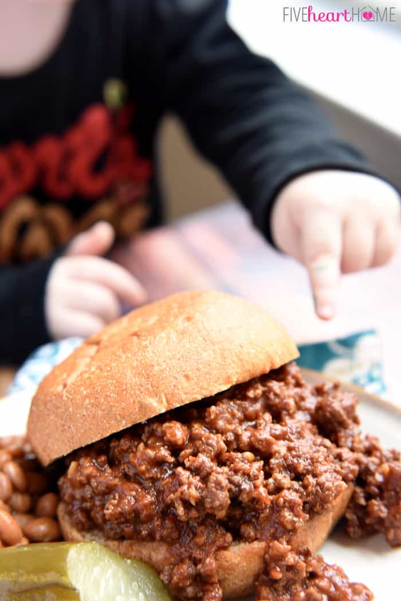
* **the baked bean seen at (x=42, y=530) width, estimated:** 0.4 inches
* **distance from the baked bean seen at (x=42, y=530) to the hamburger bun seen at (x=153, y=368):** 3.0 inches
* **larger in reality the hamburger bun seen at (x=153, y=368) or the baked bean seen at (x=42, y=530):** the hamburger bun
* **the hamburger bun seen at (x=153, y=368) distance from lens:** 14.1 inches
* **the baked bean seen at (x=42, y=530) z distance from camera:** 14.7 inches
